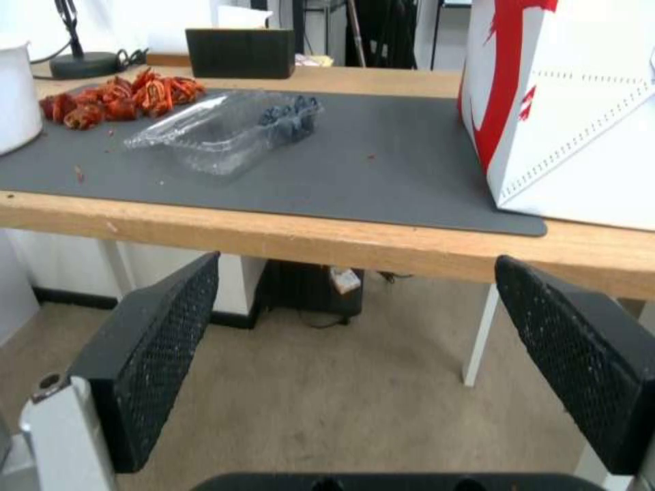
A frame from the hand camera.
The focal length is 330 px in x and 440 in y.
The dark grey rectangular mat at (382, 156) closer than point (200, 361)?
yep
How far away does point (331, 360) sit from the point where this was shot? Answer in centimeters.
119.3 cm, roughly.
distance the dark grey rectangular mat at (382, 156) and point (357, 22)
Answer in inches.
Approximately 97.6 in.
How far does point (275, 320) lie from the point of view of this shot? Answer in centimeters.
The depth is 132.5 cm.
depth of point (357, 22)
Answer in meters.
Roughly 2.568 m from the viewpoint.
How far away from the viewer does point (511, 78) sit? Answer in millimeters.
It's 300 mm away.
